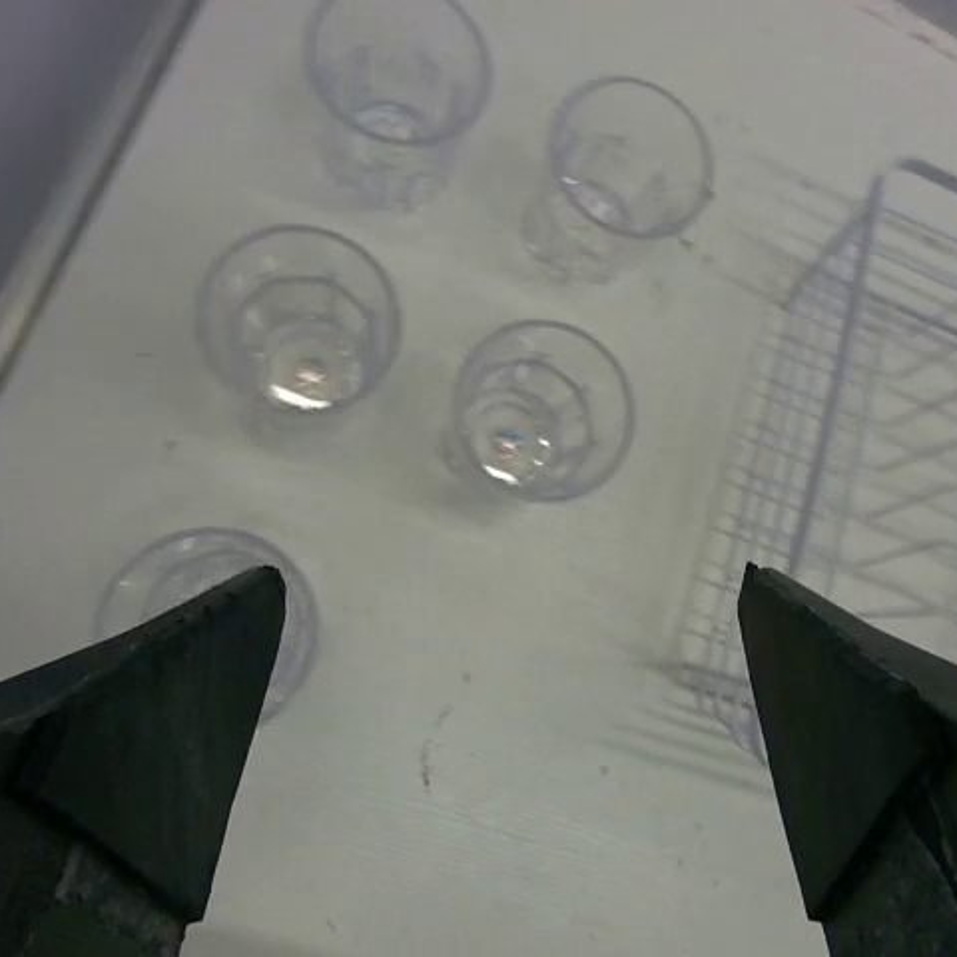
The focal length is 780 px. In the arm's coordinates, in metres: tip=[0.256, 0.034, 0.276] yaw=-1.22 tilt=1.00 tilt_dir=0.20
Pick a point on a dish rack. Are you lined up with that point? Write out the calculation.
Dish rack: pixel (948, 457)
Where the gripper would land, going straight down: (403, 603)
Offset right in the picture ≈ 0.343 m
Offset up in the picture ≈ 0.093 m
Picture right, in the arm's axes = (cos(yaw), sin(yaw)) = (cos(-1.22), sin(-1.22)) = (0.344, -0.939)
Picture up, in the arm's axes = (-sin(yaw), cos(yaw)) = (0.939, 0.344)
Move = offset right × picture right + offset up × picture up = 0.343 × (0.344, -0.939) + 0.093 × (0.939, 0.344) = (0.205, -0.290) m
Goal = tip + move = (0.256, 0.034) + (0.205, -0.290) = (0.461, -0.256) m
Length of the move = √(0.205² + (-0.290)²) = 0.355 m
Lined up (within 0.02 m)? 0.355 ≥ 0.02, so no
